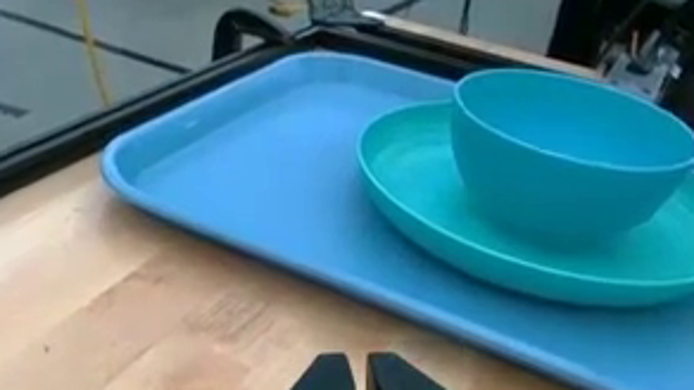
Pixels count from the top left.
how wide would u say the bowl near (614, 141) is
5.0 inches
